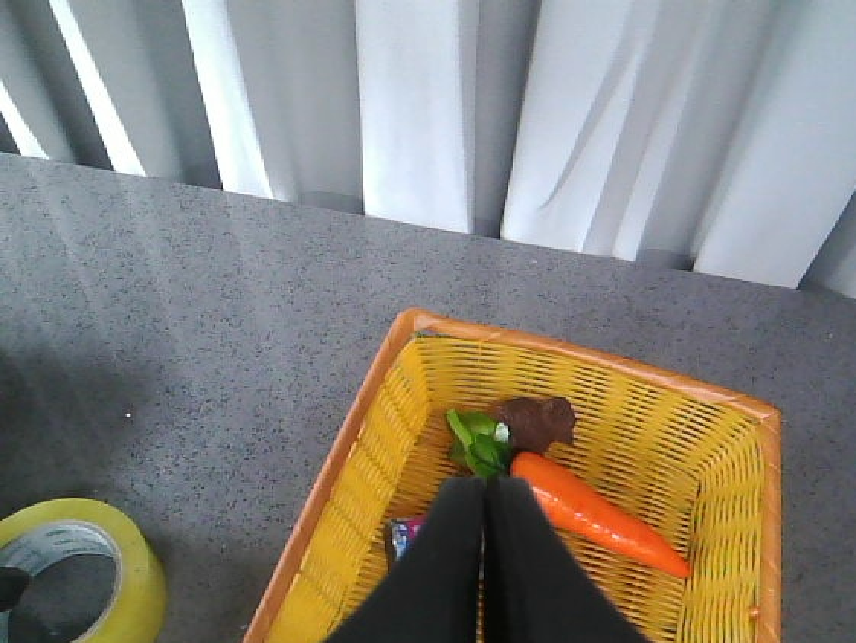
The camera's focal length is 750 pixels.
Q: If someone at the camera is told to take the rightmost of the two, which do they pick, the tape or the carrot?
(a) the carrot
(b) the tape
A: (a) the carrot
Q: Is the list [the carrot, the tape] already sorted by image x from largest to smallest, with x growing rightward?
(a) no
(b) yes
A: (b) yes
